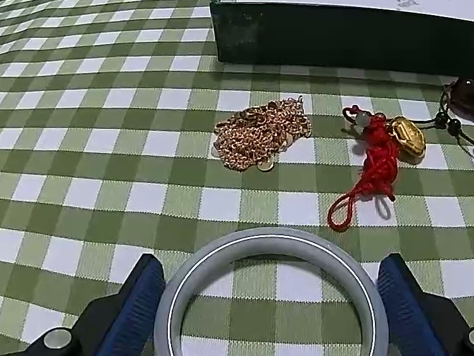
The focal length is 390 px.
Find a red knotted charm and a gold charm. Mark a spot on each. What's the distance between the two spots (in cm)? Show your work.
Red knotted charm: pixel (379, 173), depth ≈ 14.2 cm
Gold charm: pixel (403, 130), depth ≈ 15.9 cm
Gap in the image plane ≈ 2.4 cm
Depth gap = 15.9 − 14.2 = 1.7 cm
Distance = √(gap in the image plane² + depth gap²) = √(2.4² + 1.7²) = 2.9 cm
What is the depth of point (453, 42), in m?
0.178
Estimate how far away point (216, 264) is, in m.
0.124
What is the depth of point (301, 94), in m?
0.183
